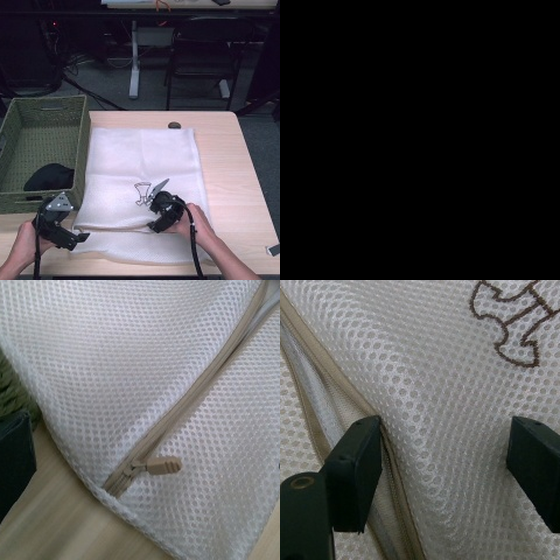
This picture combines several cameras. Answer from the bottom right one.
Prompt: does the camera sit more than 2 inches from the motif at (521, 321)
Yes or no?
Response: yes

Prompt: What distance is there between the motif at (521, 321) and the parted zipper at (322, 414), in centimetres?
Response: 9.2 centimetres

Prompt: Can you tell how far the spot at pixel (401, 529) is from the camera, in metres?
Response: 0.093 metres

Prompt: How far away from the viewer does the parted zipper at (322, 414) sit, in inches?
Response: 3.8 inches

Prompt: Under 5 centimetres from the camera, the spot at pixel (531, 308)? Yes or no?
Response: no

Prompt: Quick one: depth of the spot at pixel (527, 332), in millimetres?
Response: 109 millimetres

